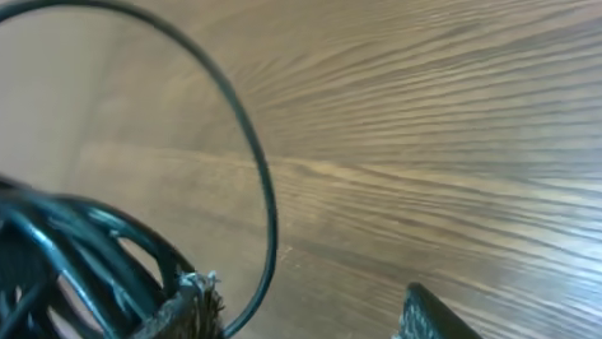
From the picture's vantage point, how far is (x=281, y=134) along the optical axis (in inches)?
17.22

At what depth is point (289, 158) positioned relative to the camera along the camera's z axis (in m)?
0.418

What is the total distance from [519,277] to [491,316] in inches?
1.16

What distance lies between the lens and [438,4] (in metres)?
0.342

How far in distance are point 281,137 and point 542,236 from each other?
10.42 inches

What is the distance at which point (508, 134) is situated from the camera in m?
0.272

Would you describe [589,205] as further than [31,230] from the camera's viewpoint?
Yes

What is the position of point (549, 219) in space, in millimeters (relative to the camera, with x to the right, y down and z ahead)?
(148, 30, 241)

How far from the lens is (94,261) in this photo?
11.2 centimetres

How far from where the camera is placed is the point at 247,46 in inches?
21.19

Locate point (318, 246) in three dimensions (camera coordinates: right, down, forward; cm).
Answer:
(1.5, 6.6, 35.9)

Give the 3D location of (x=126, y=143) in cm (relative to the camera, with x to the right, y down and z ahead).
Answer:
(-30.3, -4.6, 72.3)

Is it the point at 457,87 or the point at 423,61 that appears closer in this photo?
the point at 457,87

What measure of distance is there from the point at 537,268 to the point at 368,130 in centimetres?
16.9

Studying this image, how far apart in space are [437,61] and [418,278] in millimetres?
170

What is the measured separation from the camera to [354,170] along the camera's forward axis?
356 mm

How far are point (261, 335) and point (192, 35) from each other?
490mm

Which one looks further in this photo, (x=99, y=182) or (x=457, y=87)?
(x=99, y=182)

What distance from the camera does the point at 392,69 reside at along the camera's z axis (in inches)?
14.07

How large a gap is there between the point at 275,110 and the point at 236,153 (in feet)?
0.239

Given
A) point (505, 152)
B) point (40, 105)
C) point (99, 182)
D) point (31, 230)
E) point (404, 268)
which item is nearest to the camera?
point (31, 230)

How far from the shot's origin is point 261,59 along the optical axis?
507mm

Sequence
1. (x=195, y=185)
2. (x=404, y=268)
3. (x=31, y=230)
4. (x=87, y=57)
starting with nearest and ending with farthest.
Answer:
(x=31, y=230)
(x=404, y=268)
(x=195, y=185)
(x=87, y=57)
